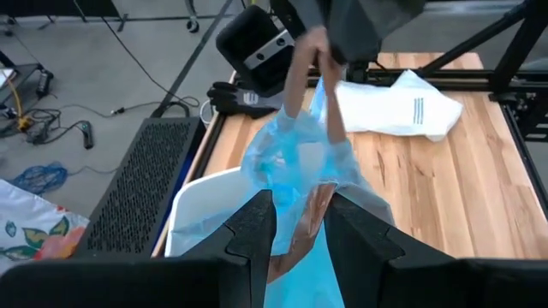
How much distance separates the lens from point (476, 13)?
2.402 m

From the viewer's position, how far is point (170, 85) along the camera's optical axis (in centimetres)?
216.5

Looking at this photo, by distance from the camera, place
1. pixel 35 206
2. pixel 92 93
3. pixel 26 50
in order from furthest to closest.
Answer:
pixel 26 50
pixel 92 93
pixel 35 206

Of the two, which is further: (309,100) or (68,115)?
(68,115)

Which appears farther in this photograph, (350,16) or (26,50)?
(26,50)

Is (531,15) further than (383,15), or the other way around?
(531,15)

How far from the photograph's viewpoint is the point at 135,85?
2.227 meters

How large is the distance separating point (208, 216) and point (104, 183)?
1.604m

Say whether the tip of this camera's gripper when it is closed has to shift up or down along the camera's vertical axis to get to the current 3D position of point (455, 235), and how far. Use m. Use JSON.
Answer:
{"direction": "down", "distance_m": 0.134}

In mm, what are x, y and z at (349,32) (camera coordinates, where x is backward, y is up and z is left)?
(-117, 53, -31)

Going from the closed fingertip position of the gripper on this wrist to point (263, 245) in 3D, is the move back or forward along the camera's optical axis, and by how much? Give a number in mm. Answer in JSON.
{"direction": "back", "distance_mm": 32}

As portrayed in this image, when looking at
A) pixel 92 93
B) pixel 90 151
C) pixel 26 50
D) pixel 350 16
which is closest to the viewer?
pixel 350 16

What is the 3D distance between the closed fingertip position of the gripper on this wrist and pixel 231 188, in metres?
0.246

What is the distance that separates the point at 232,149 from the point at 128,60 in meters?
2.289

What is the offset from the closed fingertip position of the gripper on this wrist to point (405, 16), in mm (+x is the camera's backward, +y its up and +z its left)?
(-42, 97, -61)

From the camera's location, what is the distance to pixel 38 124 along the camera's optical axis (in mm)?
2065

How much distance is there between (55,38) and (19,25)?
0.729 m

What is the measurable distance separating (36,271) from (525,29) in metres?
0.884

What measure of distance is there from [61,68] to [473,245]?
3.236 meters

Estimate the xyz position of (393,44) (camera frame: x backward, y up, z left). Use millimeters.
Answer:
(-2256, 920, -960)

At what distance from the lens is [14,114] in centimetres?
213.2

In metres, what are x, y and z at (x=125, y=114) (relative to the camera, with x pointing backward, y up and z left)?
(-2.020, 0.315, 1.105)

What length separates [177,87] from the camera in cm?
214.9

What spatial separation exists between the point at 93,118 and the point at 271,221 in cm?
238.0

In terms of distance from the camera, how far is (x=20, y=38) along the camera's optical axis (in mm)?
2952

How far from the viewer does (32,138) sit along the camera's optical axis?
1975 mm

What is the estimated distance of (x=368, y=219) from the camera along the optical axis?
79 mm
